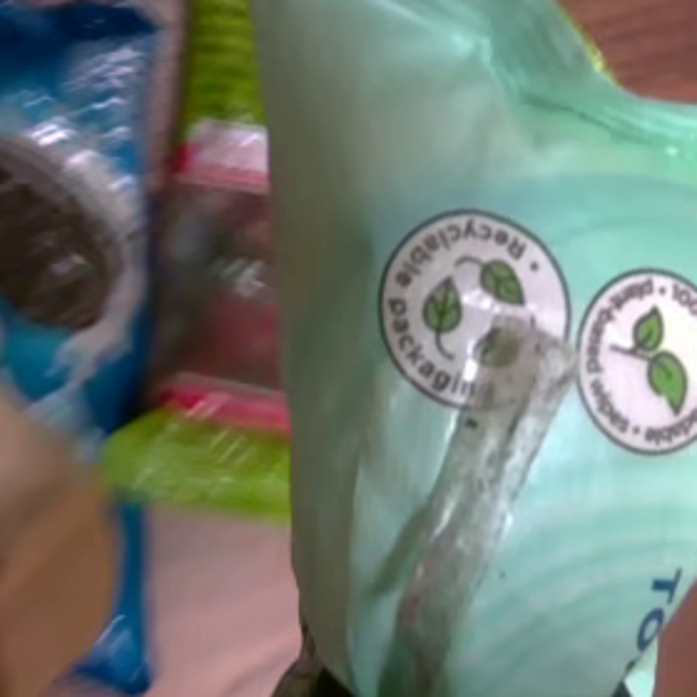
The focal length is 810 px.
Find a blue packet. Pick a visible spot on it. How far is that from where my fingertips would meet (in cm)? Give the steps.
Where the fingertips would meet: at (446, 682), depth ~ 9.5 cm
Blue packet: at (43, 68), depth ~ 18.8 cm
Forward = object depth - fingertip depth = 18.8 - 9.5 = 9.3 cm
Right of the fingertips ~ -9.5 cm
Down from the fingertips ~ -11.1 cm
Distance = sqrt(forward**2 + right**2 + down**2) = sqrt(9.3**2 + (-9.5)**2 + (-11.1)**2) = 17.3 cm
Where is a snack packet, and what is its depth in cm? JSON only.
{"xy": [613, 309], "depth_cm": 6.9}
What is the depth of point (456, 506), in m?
0.07
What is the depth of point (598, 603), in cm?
6.9
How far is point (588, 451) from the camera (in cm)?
6.8
